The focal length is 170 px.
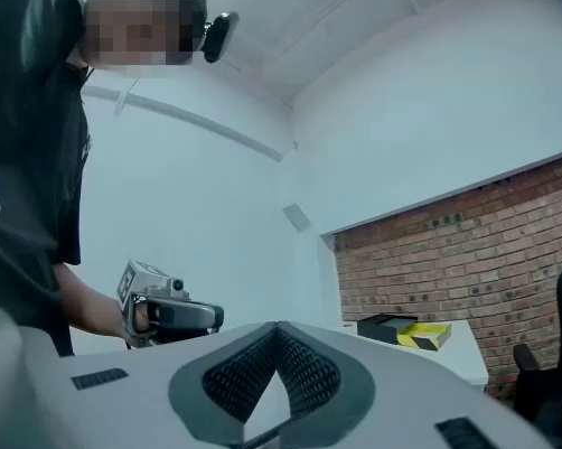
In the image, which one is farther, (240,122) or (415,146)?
(240,122)

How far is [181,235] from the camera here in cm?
78.3

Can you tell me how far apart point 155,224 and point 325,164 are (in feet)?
4.071

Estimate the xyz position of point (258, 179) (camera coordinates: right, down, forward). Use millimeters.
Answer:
(-168, -330, 1229)

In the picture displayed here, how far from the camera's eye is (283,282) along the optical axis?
1.081m

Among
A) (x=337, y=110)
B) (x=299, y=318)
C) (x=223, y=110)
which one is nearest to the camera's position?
(x=299, y=318)

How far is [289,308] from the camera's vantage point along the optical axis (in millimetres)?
1036

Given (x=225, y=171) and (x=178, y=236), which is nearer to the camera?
(x=178, y=236)

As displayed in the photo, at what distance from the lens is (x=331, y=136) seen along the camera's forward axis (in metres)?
1.322

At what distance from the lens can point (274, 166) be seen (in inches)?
54.88

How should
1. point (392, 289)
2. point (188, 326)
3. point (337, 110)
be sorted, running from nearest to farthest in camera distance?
point (188, 326) → point (392, 289) → point (337, 110)

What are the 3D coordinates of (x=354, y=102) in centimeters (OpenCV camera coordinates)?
(59.1, -101.7, 119.0)

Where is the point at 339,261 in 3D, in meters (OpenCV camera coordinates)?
(0.462, 0.285, 1.261)

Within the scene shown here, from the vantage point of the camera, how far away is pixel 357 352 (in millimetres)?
61

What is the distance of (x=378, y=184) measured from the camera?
0.973m

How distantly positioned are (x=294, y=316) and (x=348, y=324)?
39.1 cm

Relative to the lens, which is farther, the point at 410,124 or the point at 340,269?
the point at 340,269

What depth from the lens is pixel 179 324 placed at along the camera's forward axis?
0.515 ft

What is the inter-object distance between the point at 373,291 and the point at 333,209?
64.4 cm

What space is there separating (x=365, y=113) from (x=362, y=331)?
1.481 m

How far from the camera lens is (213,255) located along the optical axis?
85.5 cm

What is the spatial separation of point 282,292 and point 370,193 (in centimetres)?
86.2

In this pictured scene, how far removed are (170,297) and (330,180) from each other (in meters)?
1.262
